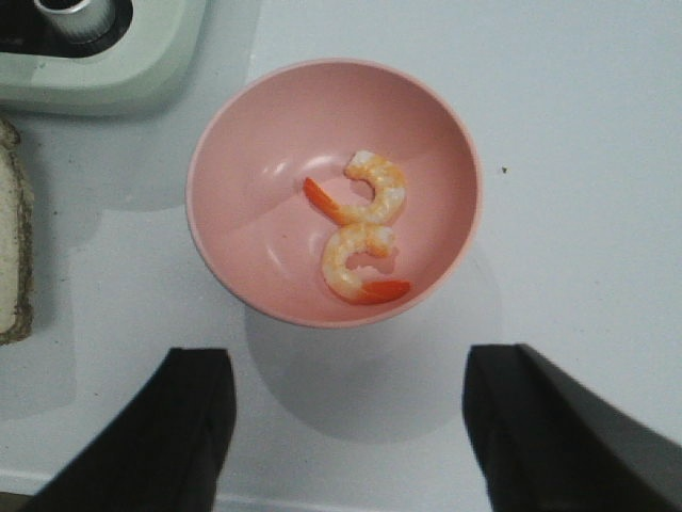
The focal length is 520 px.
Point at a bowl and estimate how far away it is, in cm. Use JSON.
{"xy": [296, 123], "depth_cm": 28.0}
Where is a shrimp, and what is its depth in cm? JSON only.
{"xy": [360, 237], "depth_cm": 27.4}
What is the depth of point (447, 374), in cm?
26.7
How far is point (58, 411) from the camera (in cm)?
26.7
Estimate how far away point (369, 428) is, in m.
0.26
